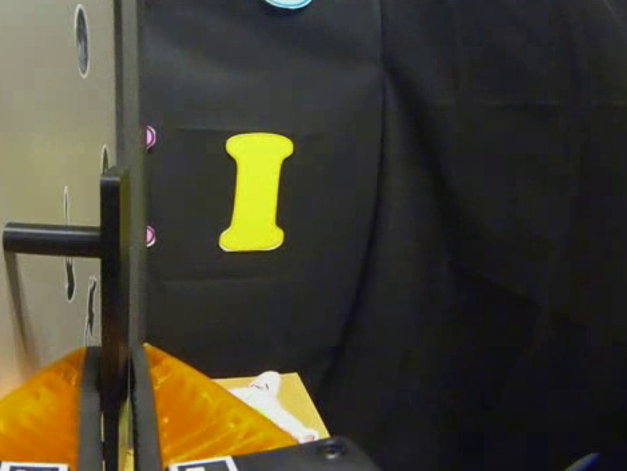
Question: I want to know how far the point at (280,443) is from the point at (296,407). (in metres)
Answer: 0.380 metres

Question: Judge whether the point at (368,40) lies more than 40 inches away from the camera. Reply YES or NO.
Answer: NO

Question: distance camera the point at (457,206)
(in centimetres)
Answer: 50.9 centimetres

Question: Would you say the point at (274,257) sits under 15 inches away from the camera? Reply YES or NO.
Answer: NO

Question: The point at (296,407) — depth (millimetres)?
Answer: 439 millimetres

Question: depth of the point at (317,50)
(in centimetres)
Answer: 53.7 centimetres

